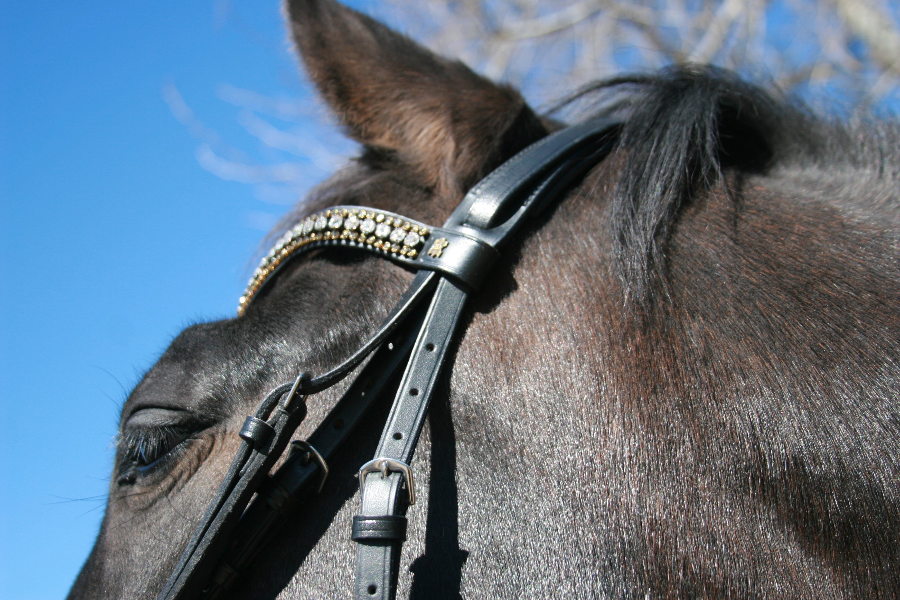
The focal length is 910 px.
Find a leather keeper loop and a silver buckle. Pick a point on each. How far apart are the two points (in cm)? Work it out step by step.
Leather keeper loop: pixel (379, 528), depth ≈ 35.5 cm
Silver buckle: pixel (384, 471), depth ≈ 36.6 cm
Gap across the image ≈ 2.0 cm
Depth gap = 36.6 - 35.5 = 1.1 cm
Distance = sqrt(gap across the image^2 + depth gap^2) = sqrt(2.0^2 + 1.1^2) = 2.3 cm
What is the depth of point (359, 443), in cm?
39.8
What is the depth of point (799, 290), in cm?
37.7
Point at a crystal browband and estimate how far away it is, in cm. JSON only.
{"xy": [380, 242], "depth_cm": 43.1}
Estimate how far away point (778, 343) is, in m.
0.365
